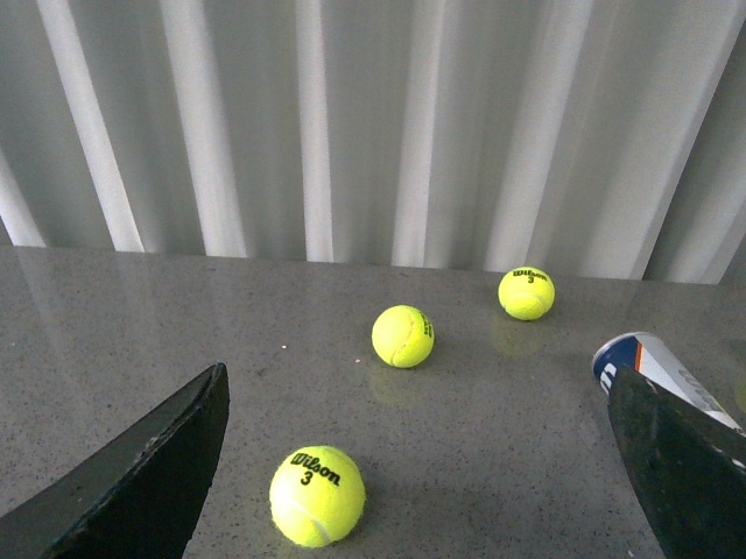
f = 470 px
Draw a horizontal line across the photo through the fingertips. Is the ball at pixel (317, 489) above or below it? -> below
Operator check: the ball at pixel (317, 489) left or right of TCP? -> left
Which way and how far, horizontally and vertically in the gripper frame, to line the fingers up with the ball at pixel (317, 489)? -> left 0.046m and down 0.206m
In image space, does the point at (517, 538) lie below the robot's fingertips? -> yes
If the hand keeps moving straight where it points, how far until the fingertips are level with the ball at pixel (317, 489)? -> ~0.125m
